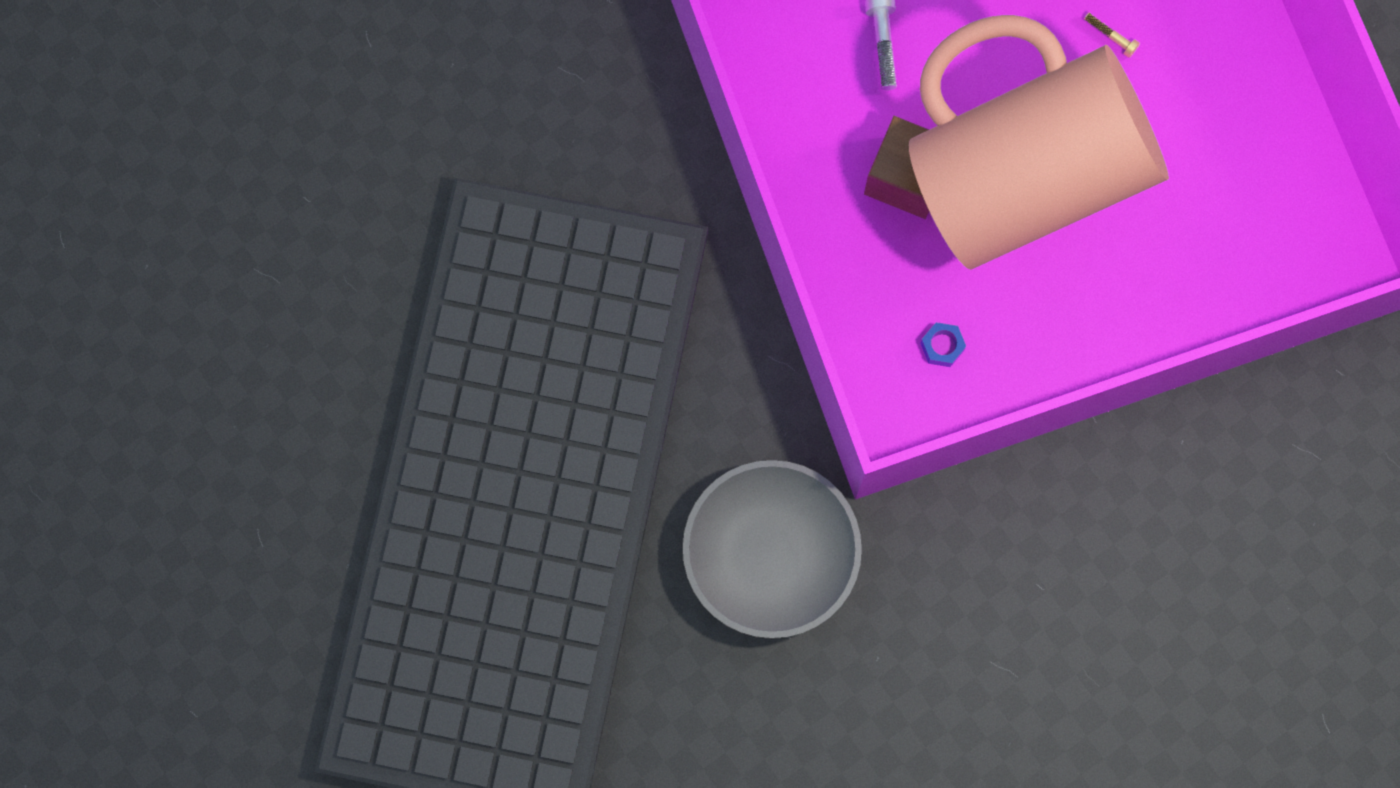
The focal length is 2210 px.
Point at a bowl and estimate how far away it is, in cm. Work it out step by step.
Position in the image: (772, 549)
Opposite edges: (709, 486), (834, 611)
Size in pixels = √((834 − 709)² + (611 − 486)²) = 177 px
Real size ≈ 8.5 cm
Depth = focal length × real size ÷ size in pixels = 2210 × 8.5 ÷ 177 = 106.1 cm
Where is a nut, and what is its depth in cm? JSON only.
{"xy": [949, 332], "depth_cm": 109.6}
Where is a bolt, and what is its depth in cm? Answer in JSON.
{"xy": [1113, 35], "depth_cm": 112.8}
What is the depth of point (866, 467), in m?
1.018
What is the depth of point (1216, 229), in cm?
111.4
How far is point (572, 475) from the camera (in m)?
1.077
